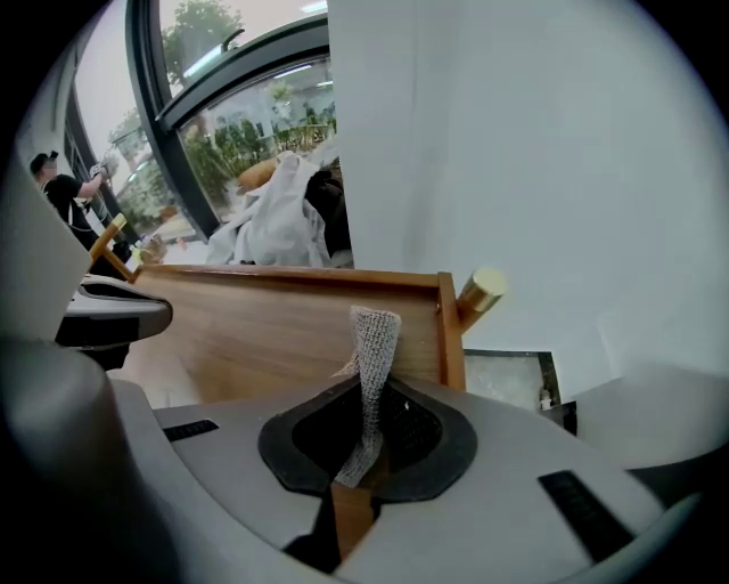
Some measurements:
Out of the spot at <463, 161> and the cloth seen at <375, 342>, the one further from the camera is the spot at <463, 161>.
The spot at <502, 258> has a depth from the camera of 12 inches.
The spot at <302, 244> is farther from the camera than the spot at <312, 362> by 8 inches.
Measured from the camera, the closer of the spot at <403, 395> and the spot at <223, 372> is the spot at <403, 395>.
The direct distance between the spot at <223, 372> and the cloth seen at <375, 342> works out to 5 inches.
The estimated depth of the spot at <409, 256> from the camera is 13 inches.
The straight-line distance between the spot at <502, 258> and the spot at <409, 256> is 8 inches.
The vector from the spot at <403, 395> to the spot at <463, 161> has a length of 11 inches.
